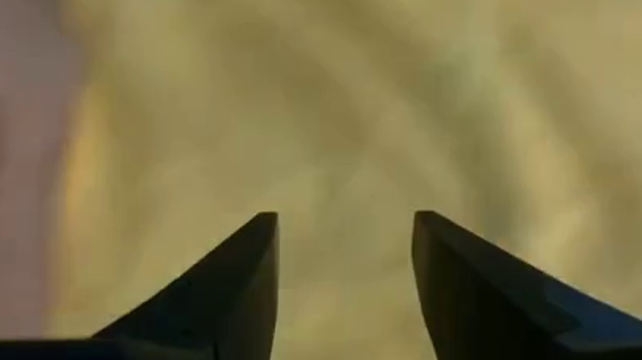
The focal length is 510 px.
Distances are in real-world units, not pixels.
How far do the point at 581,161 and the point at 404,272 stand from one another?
6.8 cm

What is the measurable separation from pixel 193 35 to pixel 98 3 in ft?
0.133

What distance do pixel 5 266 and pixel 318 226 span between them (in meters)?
0.109

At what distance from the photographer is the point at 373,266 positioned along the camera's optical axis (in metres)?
0.169

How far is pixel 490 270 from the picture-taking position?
7.9 cm

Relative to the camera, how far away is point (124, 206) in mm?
175

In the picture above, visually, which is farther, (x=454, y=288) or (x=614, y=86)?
(x=614, y=86)

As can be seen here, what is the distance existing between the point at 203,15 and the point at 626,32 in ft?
0.487

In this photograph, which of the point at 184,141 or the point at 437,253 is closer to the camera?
the point at 437,253

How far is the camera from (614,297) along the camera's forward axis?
6.46 inches

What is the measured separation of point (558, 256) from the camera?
166 millimetres

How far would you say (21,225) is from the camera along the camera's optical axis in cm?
17.6

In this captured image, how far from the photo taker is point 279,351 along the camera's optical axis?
0.545ft

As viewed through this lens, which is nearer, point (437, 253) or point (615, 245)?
point (437, 253)

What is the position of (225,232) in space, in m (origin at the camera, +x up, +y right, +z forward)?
(-0.017, -0.032, 0.172)

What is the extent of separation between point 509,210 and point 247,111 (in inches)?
3.67

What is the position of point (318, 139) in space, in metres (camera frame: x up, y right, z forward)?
(0.014, -0.001, 0.176)

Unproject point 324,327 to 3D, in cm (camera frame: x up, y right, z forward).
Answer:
(-4.7, 0.1, 16.7)

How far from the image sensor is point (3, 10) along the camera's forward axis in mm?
189

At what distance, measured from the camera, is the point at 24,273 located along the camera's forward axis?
17.4cm

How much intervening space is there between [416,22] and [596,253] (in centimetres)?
9.5
